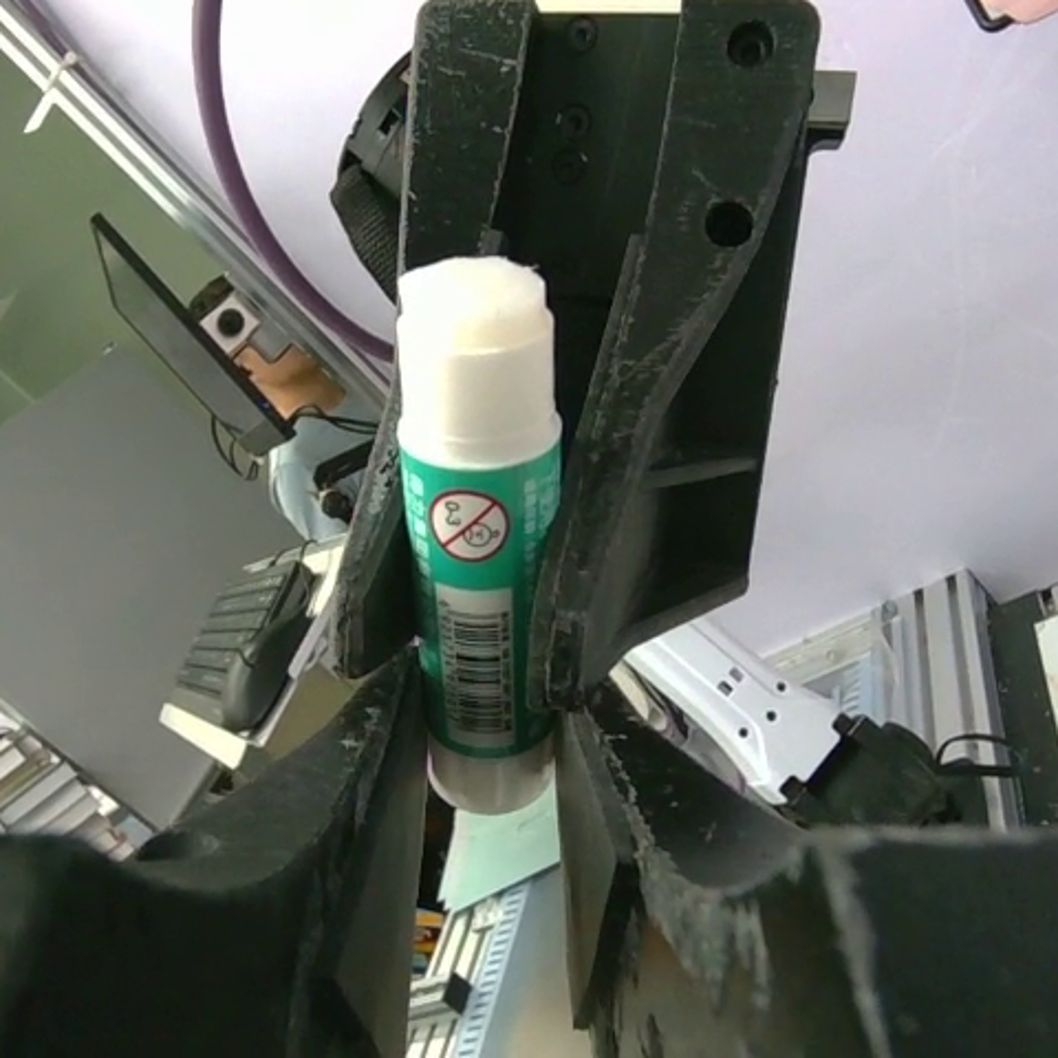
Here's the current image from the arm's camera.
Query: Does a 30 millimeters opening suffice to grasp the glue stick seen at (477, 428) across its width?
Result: yes
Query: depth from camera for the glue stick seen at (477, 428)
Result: 107 millimeters
